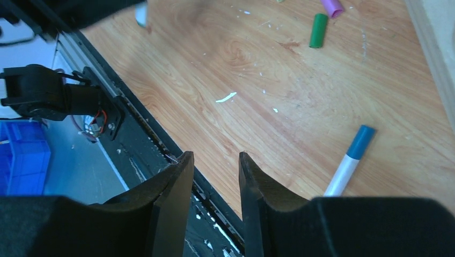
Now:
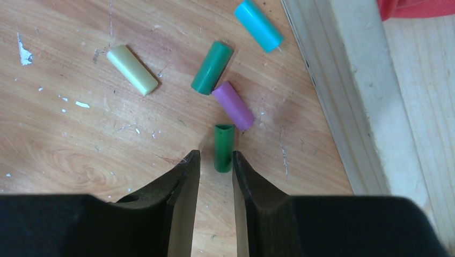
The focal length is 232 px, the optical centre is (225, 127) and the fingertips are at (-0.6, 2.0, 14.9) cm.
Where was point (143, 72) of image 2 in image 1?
out of view
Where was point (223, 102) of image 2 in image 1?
out of view
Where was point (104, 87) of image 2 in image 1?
[260, 2]
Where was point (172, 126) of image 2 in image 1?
[289, 21]
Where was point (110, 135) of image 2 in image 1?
[255, 29]
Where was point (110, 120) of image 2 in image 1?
[257, 20]
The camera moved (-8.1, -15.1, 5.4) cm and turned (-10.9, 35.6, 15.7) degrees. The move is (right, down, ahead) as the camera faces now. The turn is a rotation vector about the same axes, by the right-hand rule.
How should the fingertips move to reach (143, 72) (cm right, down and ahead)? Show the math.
Match in image 1: out of view, so can't triangulate
Depth ≈ 13.5 cm
Right of the camera = (x - centre x) × depth / focal length = (143 - 225) × 13.5 / 232 = -4.8 cm
Down from the camera = (y - centre y) × depth / focal length = (72 - 127) × 13.5 / 232 = -3.2 cm
Offset = (right, down, depth) - fingertips = (-4.8, -3.2, 13.5) - (-0.6, 2.0, 14.9) = (-4.2, -5.2, -1.4) cm
Between the fingers? no
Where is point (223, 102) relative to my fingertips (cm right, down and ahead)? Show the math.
Match in image 1: out of view, so can't triangulate
Depth ≈ 13.8 cm
Right of the camera = (x - centre x) × depth / focal length = (223 - 225) × 13.8 / 232 = -0.1 cm
Down from the camera = (y - centre y) × depth / focal length = (102 - 127) × 13.8 / 232 = -1.5 cm
Offset = (right, down, depth) - fingertips = (-0.1, -1.5, 13.8) - (-0.6, 2.0, 14.9) = (0.5, -3.5, -1.1) cm
Between the fingers? no
